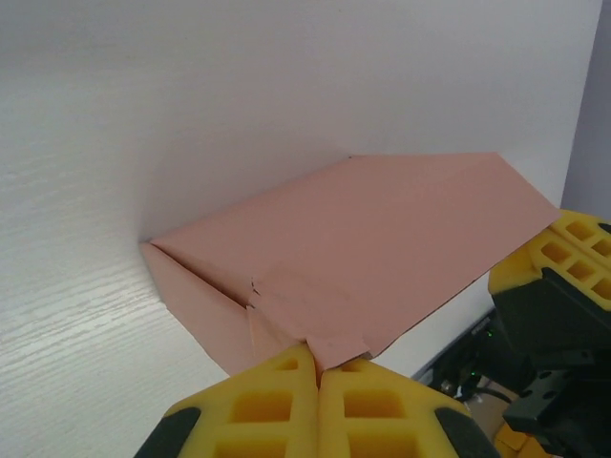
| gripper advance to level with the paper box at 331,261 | 3 cm |
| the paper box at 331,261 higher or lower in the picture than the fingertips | higher |
